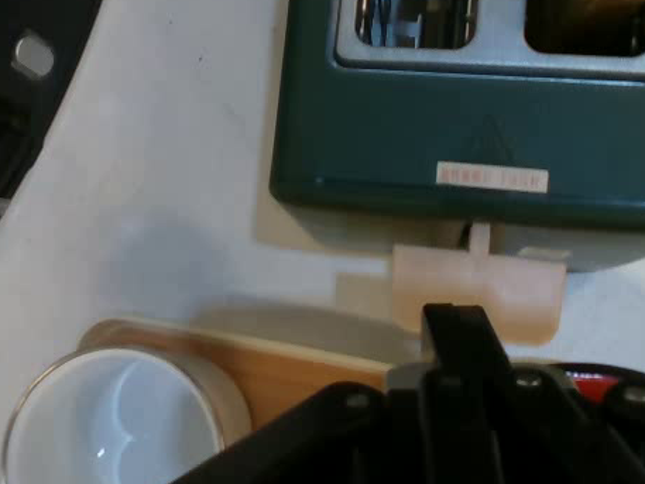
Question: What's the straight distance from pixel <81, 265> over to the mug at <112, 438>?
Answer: Approx. 3.3 inches

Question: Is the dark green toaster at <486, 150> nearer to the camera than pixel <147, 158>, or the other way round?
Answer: The dark green toaster at <486, 150>

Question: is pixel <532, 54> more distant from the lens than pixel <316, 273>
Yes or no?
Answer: No

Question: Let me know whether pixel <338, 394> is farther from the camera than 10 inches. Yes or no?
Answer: No

